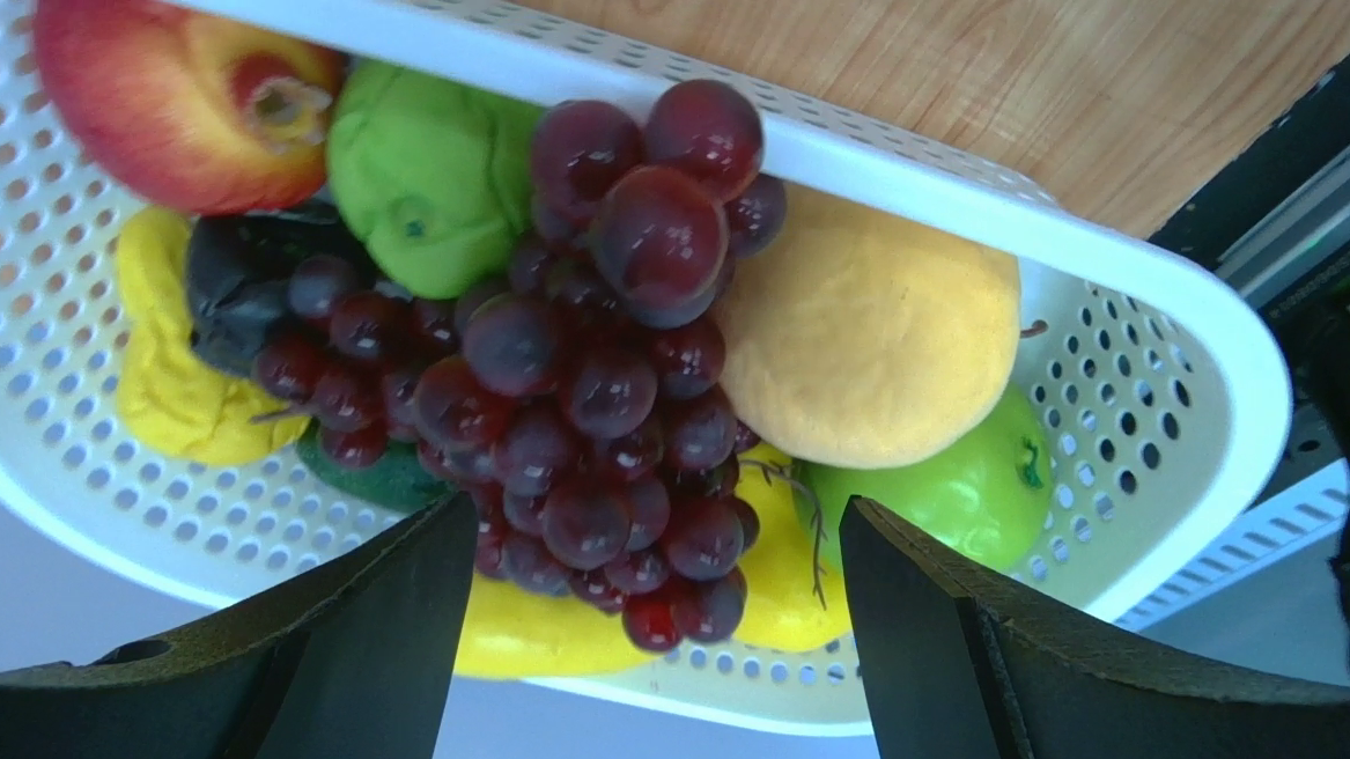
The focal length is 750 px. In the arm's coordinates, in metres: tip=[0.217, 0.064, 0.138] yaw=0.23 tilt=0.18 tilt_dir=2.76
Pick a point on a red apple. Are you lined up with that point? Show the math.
Red apple: pixel (175, 88)
Going straight down, the gripper lands at: (682, 406)
Offset right in the picture ≈ -0.116 m
Offset up in the picture ≈ 0.056 m
Picture right, in the arm's axes = (cos(yaw), sin(yaw)) = (cos(0.23), sin(0.23)) = (0.974, 0.228)
Picture up, in the arm's axes = (-sin(yaw), cos(yaw)) = (-0.228, 0.974)
Move = offset right × picture right + offset up × picture up = -0.116 × (0.974, 0.228) + 0.056 × (-0.228, 0.974) = (-0.126, 0.028) m
Goal = tip + move = (0.217, 0.064) + (-0.126, 0.028) = (0.091, 0.092) m
Distance to move = √((-0.126)² + 0.028²) = 0.129 m
Lined up (within 0.02 m)? 0.129 ≥ 0.02, so no
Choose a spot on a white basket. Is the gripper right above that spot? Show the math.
White basket: pixel (1129, 279)
Going straight down, the gripper lands at: (682, 406)
Offset right in the picture ≈ 0.085 m
Offset up in the picture ≈ 0.038 m
Picture right, in the arm's axes = (cos(yaw), sin(yaw)) = (cos(0.23), sin(0.23)) = (0.974, 0.228)
Picture up, in the arm's axes = (-sin(yaw), cos(yaw)) = (-0.228, 0.974)
Move = offset right × picture right + offset up × picture up = 0.085 × (0.974, 0.228) + 0.038 × (-0.228, 0.974) = (0.074, 0.056) m
Goal = tip + move = (0.217, 0.064) + (0.074, 0.056) = (0.291, 0.120) m
Distance to move = √(0.074² + 0.056²) = 0.093 m
Lined up (within 0.02 m)? 0.093 ≥ 0.02, so no
